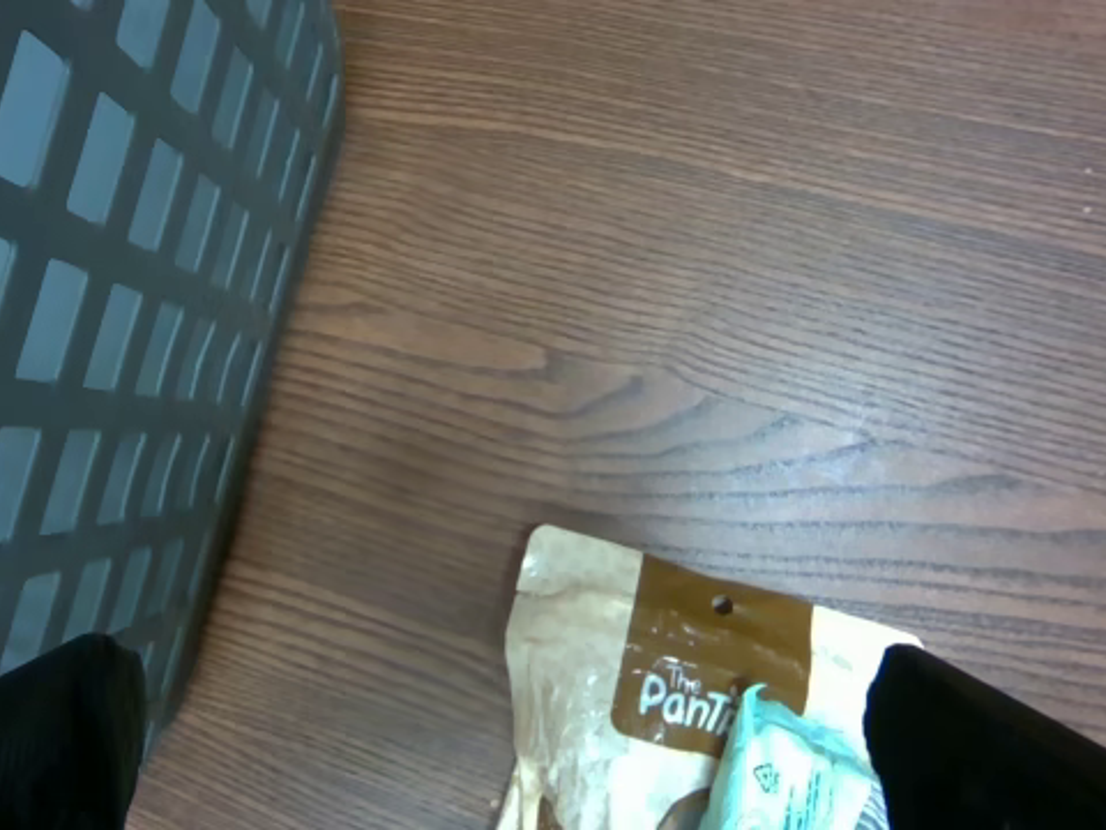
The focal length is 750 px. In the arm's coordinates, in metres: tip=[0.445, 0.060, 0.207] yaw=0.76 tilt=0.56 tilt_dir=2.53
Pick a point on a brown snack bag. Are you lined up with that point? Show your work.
Brown snack bag: pixel (644, 642)
Spot straight below the gripper: (551, 552)
Error right in the picture ~ 0.033 m
Error up in the picture ~ -0.030 m
Picture right, in the arm's axes = (cos(yaw), sin(yaw)) = (cos(0.76), sin(0.76)) = (0.725, 0.689)
Picture up, in the arm's axes = (-sin(yaw), cos(yaw)) = (-0.689, 0.725)
Move = error right * picture right + error up * picture up = 0.033 * (0.725, 0.689) + (-0.030) * (-0.689, 0.725) = (0.045, 0.001) m
New position = tip + move = (0.445, 0.060) + (0.045, 0.001) = (0.490, 0.061) m
Distance to move = sqrt(0.045**2 + 0.001**2) = 0.045 m
Lined up (within 0.02 m)? 0.045 >= 0.02, so no
